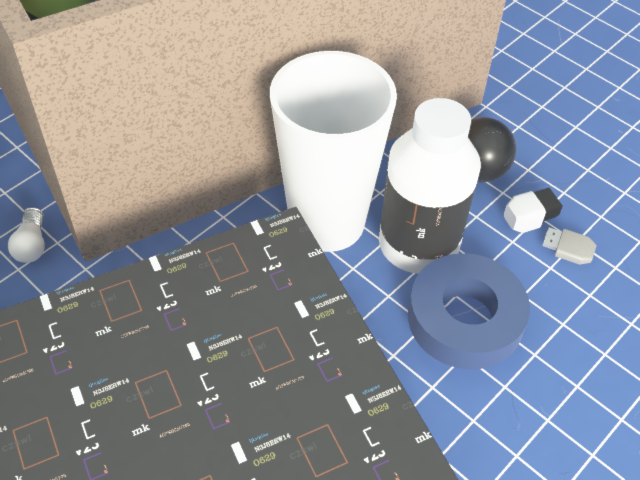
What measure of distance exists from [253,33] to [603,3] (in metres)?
0.364

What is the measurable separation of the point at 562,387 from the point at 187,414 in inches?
8.38

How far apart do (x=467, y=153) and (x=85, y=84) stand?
0.670 feet

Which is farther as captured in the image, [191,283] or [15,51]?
[191,283]

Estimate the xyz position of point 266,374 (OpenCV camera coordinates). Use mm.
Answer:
(-26, 66, 422)

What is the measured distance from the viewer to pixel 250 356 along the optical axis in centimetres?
42.8

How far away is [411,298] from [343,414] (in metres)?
0.105

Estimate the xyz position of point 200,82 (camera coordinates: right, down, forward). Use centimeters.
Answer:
(-6.5, -8.6, 46.7)

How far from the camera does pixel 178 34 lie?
0.435 meters

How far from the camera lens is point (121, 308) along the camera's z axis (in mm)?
443

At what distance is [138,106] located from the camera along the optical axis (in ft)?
1.498

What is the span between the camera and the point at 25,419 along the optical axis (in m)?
0.404

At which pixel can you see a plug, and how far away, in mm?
[570, 245], 534 mm

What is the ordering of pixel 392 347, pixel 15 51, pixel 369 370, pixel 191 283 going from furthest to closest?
pixel 392 347, pixel 191 283, pixel 369 370, pixel 15 51

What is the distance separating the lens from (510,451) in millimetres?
457

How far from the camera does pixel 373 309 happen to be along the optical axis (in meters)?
0.510

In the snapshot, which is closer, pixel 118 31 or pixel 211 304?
pixel 118 31

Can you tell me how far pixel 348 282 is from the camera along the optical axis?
0.521 meters
